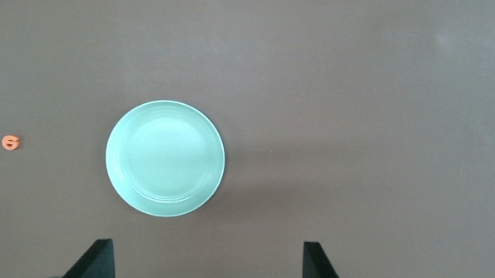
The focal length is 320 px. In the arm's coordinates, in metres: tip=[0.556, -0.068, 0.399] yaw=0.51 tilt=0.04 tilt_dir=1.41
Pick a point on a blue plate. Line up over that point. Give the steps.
Blue plate: at (165, 154)
Going straight down, the gripper lands at: (218, 147)
Gap right in the picture ~ -0.093 m
Gap up in the picture ~ -0.013 m
Picture right, in the arm's axes = (cos(yaw), sin(yaw)) = (cos(0.51), sin(0.51)) = (0.873, 0.488)
Picture up, in the arm's axes = (-sin(yaw), cos(yaw)) = (-0.488, 0.873)
Move = gap right * picture right + gap up * picture up = -0.093 * (0.873, 0.488) + (-0.013) * (-0.488, 0.873) = (-0.075, -0.057) m
Goal = tip + move = (0.556, -0.068) + (-0.075, -0.057) = (0.481, -0.125) m
Distance to move = sqrt((-0.075)**2 + (-0.057)**2) = 0.094 m
Lined up before moving (within 0.02 m)? 0.094 >= 0.02, so no
